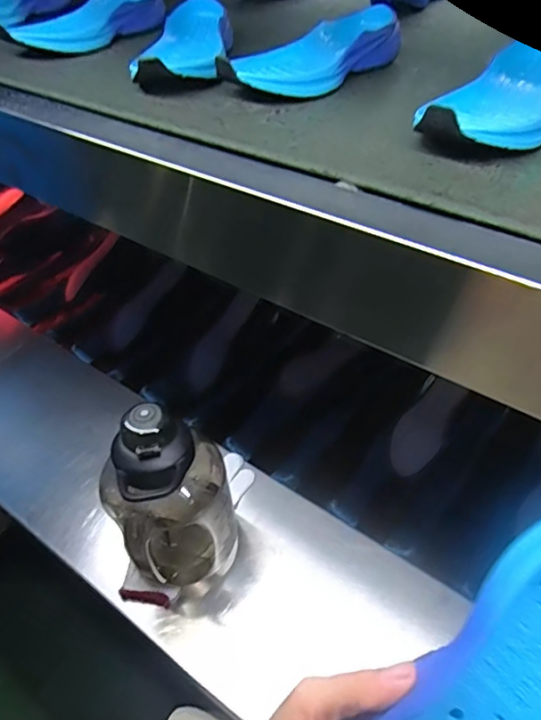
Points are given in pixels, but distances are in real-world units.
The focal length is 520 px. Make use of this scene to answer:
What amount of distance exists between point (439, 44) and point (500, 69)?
0.19 m

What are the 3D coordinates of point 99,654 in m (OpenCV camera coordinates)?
(-0.357, 0.618, 1.075)

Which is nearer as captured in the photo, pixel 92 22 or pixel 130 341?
pixel 92 22

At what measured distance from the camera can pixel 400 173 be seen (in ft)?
1.30

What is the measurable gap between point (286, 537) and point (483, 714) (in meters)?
0.41

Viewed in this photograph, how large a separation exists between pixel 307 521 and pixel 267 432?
7.44 inches

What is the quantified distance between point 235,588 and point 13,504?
0.30m

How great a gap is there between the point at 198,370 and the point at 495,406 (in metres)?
0.47

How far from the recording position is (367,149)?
0.44m

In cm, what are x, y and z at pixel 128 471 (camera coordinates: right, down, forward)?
(-12.7, 10.1, 46.9)

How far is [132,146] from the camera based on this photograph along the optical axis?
1.511ft

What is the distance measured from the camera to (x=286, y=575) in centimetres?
58.0

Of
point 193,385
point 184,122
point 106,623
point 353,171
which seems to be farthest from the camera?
point 106,623

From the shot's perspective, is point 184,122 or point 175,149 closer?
point 175,149

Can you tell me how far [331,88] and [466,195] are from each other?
24.2 cm

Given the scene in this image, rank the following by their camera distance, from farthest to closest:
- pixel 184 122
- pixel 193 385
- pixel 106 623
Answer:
pixel 106 623, pixel 193 385, pixel 184 122

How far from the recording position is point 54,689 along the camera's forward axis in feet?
3.44

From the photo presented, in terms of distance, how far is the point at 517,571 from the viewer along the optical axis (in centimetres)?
21.4

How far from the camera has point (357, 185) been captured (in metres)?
0.39

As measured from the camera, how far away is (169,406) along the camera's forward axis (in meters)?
0.84

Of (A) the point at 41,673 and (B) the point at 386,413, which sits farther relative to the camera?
(A) the point at 41,673

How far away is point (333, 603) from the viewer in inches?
21.89

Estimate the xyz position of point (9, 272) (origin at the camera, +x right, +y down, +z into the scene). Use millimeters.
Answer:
(-531, -175, 1106)
